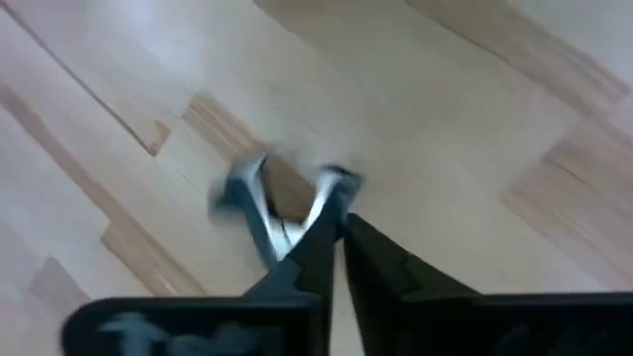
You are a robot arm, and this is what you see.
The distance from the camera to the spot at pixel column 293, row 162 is 145 millimetres.
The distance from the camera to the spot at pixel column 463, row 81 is 125 millimetres.
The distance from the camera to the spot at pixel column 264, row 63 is 144 millimetres.
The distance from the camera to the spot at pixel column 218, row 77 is 150 millimetres.
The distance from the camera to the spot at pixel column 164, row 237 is 163 millimetres.
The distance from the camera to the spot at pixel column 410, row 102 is 133 millimetres.
